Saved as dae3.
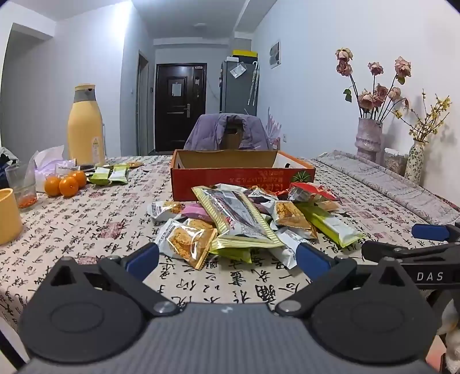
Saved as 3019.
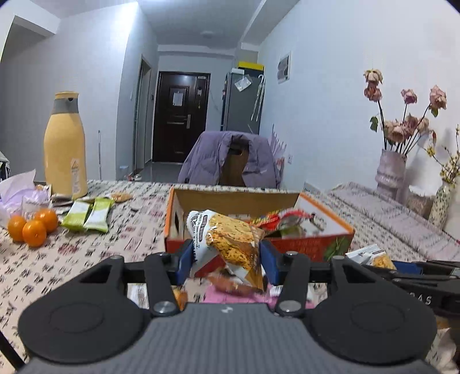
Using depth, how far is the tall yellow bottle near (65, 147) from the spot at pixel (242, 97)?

It's about 2.917 m.

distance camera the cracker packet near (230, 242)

0.140 m.

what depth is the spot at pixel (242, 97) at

Maybe 2.986 m.

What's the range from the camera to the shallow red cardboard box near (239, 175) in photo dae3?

Estimated at 0.444 m.

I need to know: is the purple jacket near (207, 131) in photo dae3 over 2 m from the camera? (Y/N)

N

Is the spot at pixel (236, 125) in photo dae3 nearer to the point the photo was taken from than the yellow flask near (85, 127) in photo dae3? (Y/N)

N

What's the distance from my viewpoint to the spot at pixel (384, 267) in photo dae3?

Looks like 0.068 m.

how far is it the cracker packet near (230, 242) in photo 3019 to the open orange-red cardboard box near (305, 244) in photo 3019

Roughly 0.222 m.

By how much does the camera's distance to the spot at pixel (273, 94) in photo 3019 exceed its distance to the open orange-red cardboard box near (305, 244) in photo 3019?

About 2.245 m further away.

